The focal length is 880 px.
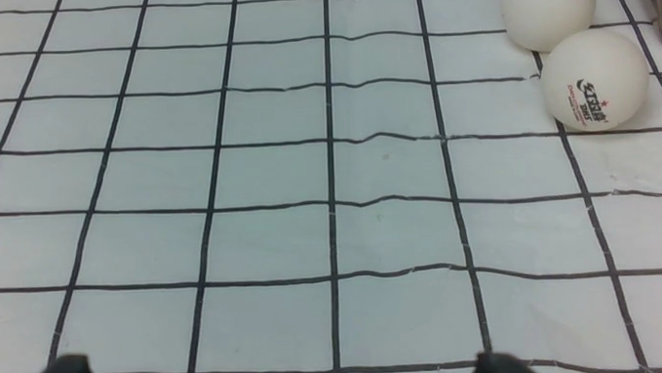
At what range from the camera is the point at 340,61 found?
15.31 inches

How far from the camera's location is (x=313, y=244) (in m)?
0.308

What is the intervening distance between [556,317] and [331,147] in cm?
11.0

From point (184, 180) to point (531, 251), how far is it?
0.129m

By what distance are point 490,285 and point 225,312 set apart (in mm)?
87

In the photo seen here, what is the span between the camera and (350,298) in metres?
0.290

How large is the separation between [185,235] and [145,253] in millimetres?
16

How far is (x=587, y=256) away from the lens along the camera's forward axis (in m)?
0.302

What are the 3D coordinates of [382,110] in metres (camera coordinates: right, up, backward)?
(0.021, 0.031, -0.363)

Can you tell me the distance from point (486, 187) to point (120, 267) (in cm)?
13.5

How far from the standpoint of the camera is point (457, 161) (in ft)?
1.112

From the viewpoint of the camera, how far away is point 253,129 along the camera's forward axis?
0.355 meters

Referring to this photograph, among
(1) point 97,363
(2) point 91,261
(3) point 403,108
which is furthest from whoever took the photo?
(3) point 403,108

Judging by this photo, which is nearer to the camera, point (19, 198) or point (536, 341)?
point (536, 341)

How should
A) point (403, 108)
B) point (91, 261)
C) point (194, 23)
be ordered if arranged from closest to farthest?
point (91, 261)
point (403, 108)
point (194, 23)

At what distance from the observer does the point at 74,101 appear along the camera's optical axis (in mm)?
371

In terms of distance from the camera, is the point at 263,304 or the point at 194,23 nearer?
the point at 263,304

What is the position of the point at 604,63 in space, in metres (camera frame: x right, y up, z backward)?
(0.100, 0.045, -0.335)

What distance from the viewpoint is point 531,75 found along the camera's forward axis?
0.378 meters

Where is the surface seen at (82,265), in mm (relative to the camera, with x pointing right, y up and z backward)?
(-86, -27, -300)

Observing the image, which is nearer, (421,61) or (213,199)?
(213,199)

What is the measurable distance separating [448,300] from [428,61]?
0.135 metres

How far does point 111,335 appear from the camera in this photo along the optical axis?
278mm
